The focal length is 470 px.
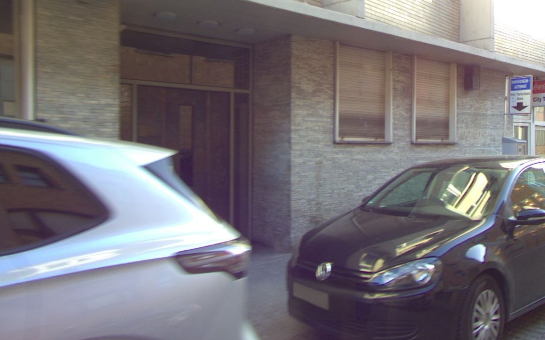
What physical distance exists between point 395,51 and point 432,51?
75 cm

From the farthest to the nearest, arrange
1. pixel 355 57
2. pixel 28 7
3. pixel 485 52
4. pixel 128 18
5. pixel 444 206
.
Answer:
pixel 485 52 > pixel 355 57 > pixel 128 18 > pixel 444 206 > pixel 28 7

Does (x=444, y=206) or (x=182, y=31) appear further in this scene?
(x=182, y=31)

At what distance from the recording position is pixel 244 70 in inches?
295

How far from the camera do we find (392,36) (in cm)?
701

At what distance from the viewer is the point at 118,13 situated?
5194mm

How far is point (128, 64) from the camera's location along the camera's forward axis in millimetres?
11322

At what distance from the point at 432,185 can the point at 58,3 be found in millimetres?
4214

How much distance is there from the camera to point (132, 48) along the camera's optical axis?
9.22 m

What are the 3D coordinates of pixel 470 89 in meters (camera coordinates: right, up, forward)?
(3.98, 1.54, 9.02)

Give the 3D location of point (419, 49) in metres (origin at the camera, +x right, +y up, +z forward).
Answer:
(2.56, 2.02, 7.81)

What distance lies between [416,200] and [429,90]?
393 cm

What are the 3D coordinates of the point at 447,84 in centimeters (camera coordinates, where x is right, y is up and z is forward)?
(343, 161, 877)

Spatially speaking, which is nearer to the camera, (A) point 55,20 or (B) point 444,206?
(A) point 55,20

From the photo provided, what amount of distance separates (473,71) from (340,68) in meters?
3.23

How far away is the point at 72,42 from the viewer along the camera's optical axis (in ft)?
16.2

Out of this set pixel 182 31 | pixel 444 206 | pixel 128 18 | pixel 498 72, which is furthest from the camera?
pixel 498 72

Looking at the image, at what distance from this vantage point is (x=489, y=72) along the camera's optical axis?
9323 mm

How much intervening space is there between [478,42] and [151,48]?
630 centimetres

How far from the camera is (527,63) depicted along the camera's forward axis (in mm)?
9100

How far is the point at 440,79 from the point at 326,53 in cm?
291

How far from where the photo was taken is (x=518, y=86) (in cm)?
892

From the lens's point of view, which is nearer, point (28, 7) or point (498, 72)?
point (28, 7)
